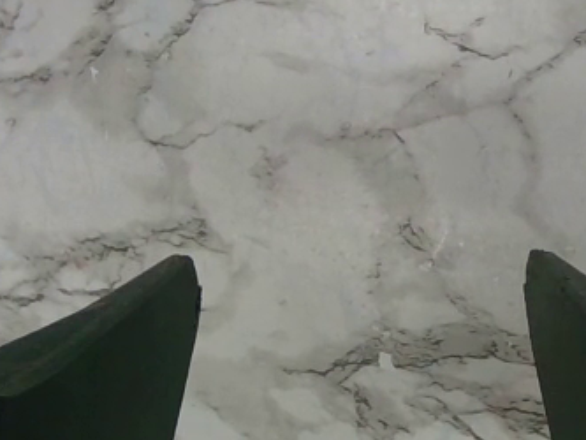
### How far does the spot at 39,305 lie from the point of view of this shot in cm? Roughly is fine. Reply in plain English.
34 cm from the camera.

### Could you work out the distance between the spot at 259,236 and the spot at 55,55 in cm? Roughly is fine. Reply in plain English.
It's about 12 cm.

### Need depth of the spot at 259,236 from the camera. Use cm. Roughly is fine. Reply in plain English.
Around 28 cm.

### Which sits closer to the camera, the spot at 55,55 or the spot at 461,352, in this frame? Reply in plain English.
Looks like the spot at 461,352.

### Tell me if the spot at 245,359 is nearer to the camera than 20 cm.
No

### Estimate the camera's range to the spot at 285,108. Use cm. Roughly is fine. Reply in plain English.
Maybe 26 cm.

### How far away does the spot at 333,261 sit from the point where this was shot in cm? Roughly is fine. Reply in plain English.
It's roughly 26 cm from the lens.

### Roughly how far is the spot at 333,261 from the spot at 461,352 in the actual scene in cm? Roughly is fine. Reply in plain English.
Around 6 cm, point to point.

